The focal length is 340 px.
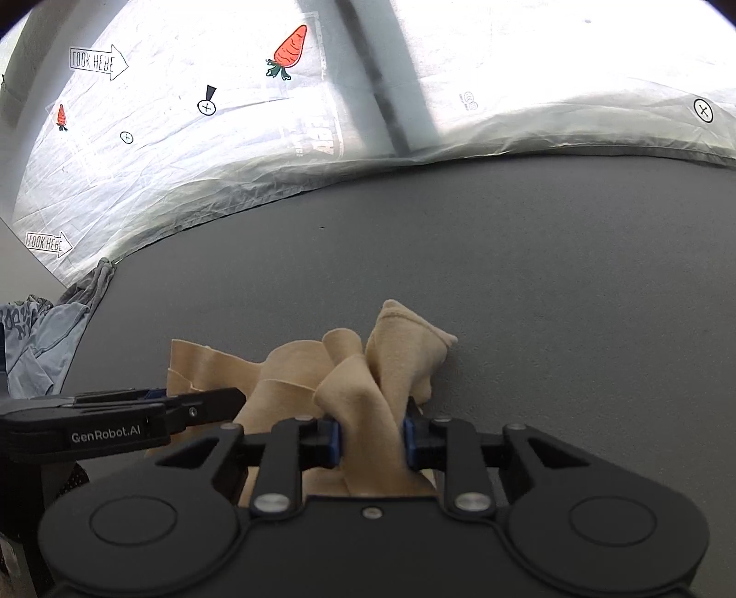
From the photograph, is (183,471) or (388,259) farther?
(388,259)

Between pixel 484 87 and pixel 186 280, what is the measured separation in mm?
389

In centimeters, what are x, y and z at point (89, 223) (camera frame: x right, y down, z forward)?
(-61.4, -20.6, 52.6)

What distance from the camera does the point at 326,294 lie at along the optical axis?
0.26 metres

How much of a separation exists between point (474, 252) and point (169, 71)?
1.371ft

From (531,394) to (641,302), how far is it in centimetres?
9.6

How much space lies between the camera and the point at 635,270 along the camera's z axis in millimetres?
177

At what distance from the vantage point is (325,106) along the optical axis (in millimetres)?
316

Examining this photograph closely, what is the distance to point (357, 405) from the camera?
0.11 m

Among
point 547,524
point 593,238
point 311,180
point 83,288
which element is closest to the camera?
point 547,524

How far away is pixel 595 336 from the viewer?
0.537ft

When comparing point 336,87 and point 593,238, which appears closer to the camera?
point 593,238

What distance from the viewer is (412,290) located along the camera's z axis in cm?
23.2

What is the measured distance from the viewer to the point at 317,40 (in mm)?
248

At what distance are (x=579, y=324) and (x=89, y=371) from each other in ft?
1.77

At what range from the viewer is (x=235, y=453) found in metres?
0.08

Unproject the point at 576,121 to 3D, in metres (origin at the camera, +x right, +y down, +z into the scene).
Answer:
(0.201, -0.198, 0.258)
